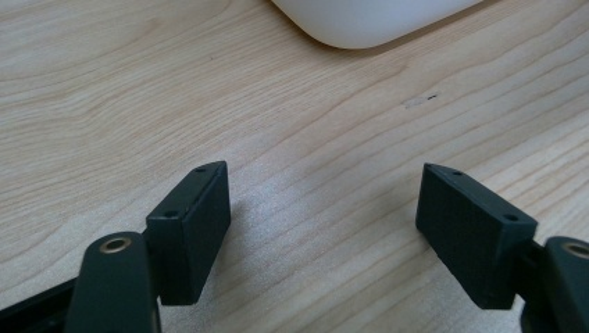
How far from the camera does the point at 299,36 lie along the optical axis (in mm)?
154

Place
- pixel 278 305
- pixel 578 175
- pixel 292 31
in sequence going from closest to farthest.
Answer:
pixel 278 305 → pixel 578 175 → pixel 292 31

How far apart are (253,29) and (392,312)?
0.143 metres

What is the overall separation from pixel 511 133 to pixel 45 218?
18.4cm

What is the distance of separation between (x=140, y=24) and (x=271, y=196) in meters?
0.122

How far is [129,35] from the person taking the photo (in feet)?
0.503

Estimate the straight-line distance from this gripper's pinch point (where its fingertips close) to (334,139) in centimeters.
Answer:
2.2

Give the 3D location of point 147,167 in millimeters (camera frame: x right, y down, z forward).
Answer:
(-57, 0, 117)

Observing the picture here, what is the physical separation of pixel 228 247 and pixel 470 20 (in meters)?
0.170

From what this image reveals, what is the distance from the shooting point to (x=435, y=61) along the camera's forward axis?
0.147 meters

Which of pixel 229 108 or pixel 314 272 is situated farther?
pixel 229 108

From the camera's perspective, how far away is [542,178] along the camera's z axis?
11.5cm

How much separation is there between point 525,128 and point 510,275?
91 mm

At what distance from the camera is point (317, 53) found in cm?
14.8

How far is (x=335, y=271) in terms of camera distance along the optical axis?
99 mm

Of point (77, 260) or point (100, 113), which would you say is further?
point (100, 113)

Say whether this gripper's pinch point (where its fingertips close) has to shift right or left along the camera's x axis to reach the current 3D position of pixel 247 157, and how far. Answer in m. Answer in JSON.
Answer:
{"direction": "left", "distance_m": 0.028}

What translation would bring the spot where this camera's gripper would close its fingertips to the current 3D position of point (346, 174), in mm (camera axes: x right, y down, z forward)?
(10, -5, 3)

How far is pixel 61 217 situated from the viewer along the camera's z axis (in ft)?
0.350

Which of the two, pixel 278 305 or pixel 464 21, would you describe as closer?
pixel 278 305

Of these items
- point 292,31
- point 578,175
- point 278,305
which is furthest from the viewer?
point 292,31

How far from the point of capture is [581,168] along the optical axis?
11.7cm

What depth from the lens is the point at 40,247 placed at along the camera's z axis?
0.333ft

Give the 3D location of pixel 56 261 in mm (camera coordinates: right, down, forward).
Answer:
(-79, 32, 100)

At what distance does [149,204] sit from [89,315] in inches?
2.70

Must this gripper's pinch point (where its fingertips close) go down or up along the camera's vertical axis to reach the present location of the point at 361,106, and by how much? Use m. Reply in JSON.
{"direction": "up", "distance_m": 0.034}

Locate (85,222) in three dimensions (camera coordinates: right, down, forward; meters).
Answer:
(-0.074, 0.020, 0.106)
